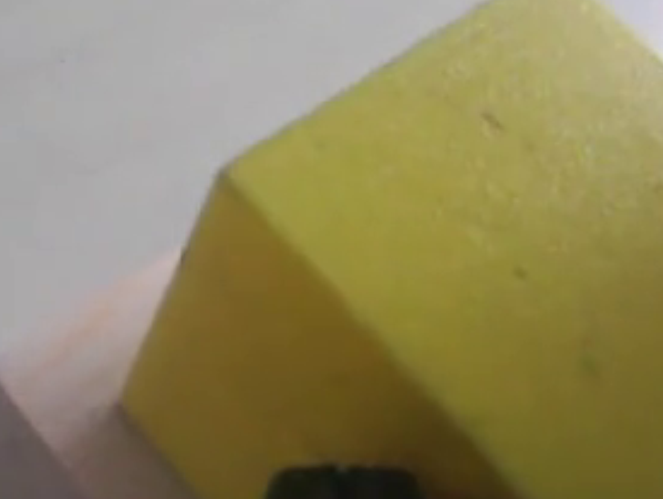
1. For the log: distance between the spot at (591, 128) and the spot at (348, 37)? In mm, please.
207 millimeters
2. Check: the spot at (348, 37) nearer than 700 millimeters to camera? Write 1 for yes and 0 for no.
1
3. How far away from the viewer does the spot at (601, 391) sit? In mm, please.
111 millimeters
4. Please tell me the depth of the spot at (635, 63) as seen from the camera. In mm, please.
133 millimeters
